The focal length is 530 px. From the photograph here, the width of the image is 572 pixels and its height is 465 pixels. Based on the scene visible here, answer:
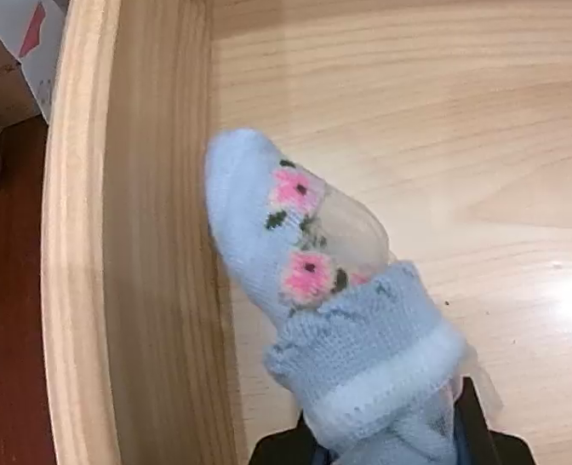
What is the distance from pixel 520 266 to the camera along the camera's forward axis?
136 millimetres

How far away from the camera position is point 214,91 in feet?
0.55

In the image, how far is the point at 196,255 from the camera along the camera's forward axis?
0.14 meters

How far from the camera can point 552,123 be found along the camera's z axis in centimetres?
14.3

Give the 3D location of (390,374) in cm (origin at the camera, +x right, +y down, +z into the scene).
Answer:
(1.8, 2.6, 9.1)

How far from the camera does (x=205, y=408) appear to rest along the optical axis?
0.12m

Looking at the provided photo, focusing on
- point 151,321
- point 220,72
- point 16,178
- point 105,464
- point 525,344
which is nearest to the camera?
point 105,464

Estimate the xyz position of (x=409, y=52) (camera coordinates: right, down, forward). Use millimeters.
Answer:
(38, -58, 157)

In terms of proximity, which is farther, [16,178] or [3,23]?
[16,178]

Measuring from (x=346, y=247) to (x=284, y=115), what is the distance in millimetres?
65

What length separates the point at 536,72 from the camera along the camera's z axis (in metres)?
0.15

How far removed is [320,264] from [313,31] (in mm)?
93

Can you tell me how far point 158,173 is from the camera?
0.12 meters

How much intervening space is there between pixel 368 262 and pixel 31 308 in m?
0.51

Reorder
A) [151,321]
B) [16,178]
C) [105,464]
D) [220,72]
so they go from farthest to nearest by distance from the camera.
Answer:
[16,178] → [220,72] → [151,321] → [105,464]

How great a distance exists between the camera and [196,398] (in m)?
0.12

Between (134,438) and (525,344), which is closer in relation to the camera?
(134,438)

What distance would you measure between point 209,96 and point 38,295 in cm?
43.9

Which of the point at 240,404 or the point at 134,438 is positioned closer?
the point at 134,438

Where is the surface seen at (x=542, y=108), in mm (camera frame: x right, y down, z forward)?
(78, -39, 144)

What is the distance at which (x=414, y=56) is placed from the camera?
6.16 inches

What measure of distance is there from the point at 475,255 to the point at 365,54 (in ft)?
0.24

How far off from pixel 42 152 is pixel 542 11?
1.774 feet
